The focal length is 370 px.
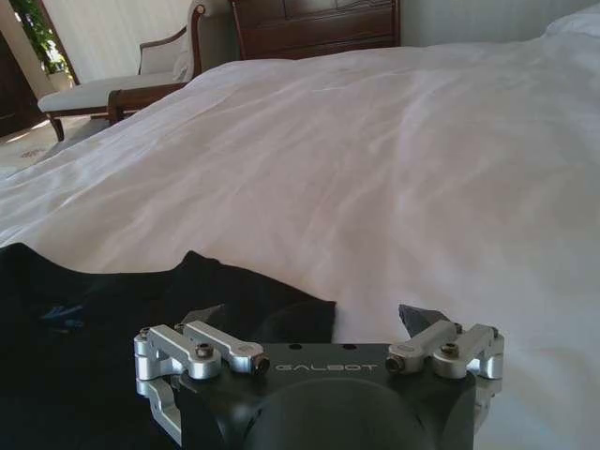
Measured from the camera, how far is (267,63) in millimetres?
1113

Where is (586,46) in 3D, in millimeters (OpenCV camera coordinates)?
(606, -380, 760)

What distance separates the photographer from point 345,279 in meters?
0.276

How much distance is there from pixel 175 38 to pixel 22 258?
3.391 metres

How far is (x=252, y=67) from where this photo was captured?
3.553ft

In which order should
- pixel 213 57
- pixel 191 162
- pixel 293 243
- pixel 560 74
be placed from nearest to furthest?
1. pixel 293 243
2. pixel 191 162
3. pixel 560 74
4. pixel 213 57

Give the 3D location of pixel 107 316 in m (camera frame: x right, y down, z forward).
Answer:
(-0.140, 0.066, 0.272)

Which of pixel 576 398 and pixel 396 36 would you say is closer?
pixel 576 398

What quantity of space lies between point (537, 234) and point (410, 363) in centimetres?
21.6

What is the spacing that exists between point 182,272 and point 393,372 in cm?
21.0

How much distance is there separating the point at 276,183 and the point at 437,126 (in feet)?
0.731

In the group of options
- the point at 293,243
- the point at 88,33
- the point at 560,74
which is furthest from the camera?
the point at 88,33

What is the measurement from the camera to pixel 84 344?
0.840 feet

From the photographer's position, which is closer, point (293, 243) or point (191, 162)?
point (293, 243)

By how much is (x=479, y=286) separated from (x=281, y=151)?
1.046ft

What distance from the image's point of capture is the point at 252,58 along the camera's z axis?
268.2cm

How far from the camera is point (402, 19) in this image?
8.894 ft

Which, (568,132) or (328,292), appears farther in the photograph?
(568,132)

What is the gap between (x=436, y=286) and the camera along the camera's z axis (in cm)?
25.7

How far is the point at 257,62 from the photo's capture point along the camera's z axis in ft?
3.794

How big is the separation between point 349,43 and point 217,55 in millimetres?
992

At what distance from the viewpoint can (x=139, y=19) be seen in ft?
10.695

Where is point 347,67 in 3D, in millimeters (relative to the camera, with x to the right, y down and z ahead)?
(125, -393, 890)
